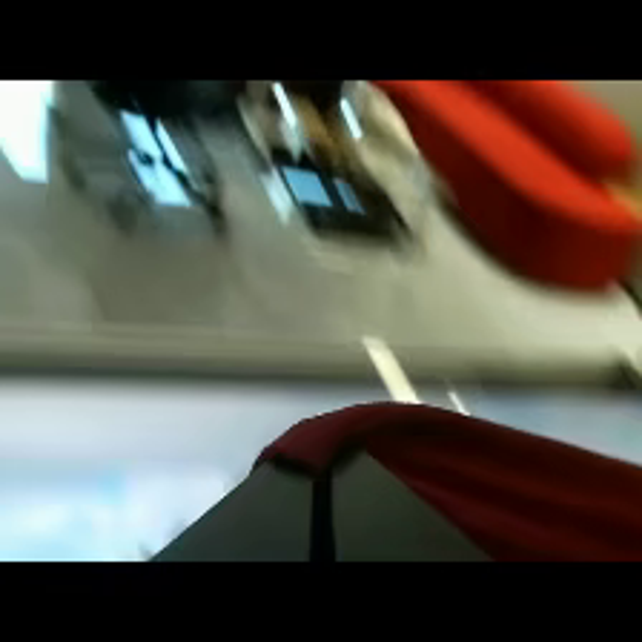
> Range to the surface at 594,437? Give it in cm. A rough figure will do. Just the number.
120
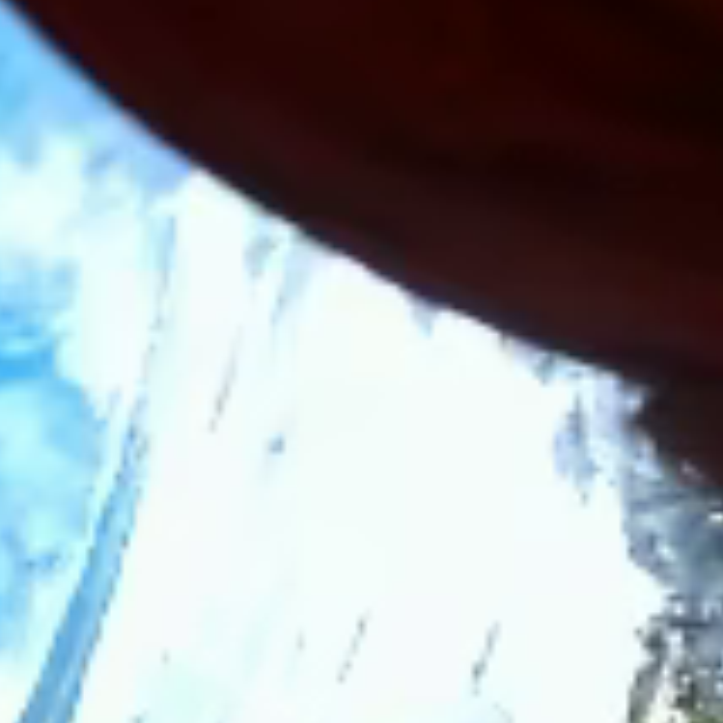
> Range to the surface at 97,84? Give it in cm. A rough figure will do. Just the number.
53
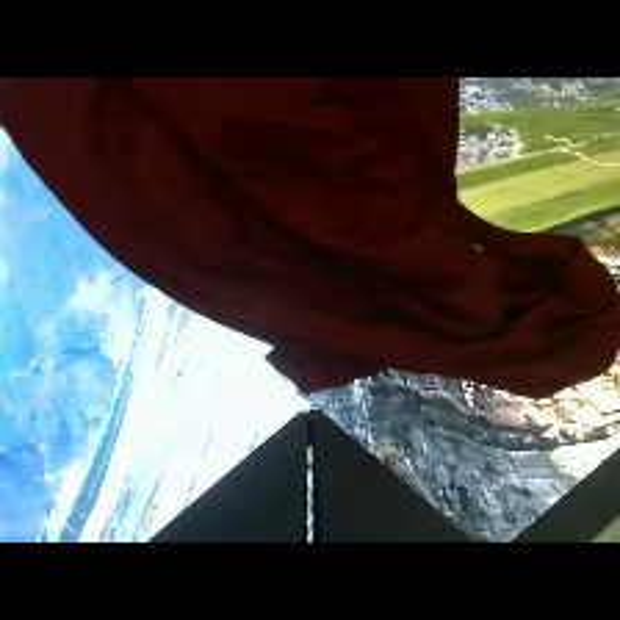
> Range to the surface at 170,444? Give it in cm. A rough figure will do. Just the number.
56
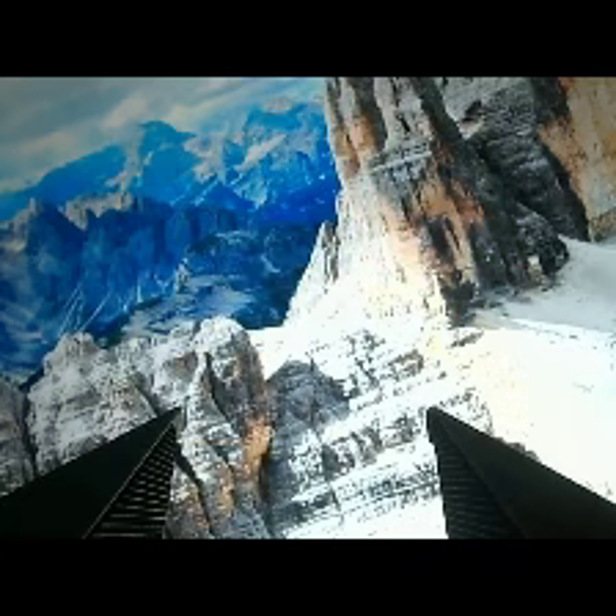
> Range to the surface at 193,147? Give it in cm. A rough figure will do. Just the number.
71
